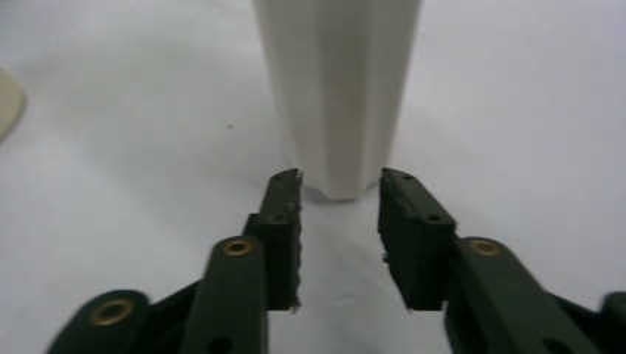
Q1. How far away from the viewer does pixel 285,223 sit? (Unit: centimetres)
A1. About 7.4 centimetres

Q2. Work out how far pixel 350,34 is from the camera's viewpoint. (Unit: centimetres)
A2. About 8.5 centimetres

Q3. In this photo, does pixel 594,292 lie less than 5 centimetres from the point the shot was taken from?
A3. No

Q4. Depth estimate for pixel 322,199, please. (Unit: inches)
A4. About 6.0 inches

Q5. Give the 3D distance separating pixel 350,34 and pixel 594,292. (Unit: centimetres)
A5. About 13.3 centimetres

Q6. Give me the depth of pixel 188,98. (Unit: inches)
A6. About 7.6 inches

